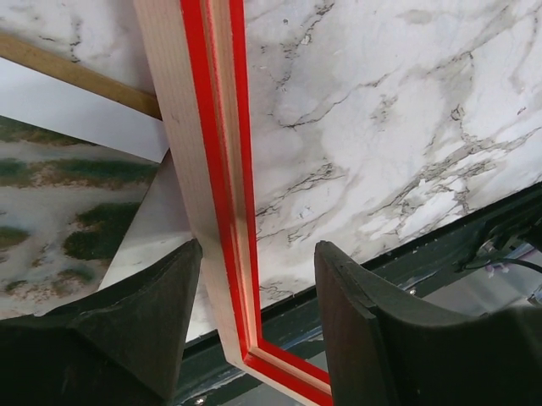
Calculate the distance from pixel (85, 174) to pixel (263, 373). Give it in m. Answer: 0.178
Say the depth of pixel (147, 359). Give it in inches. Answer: 3.3
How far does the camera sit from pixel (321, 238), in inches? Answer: 8.5
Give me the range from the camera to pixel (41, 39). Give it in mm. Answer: 88
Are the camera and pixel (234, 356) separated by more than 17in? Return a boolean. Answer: False
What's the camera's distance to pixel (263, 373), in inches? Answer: 8.8
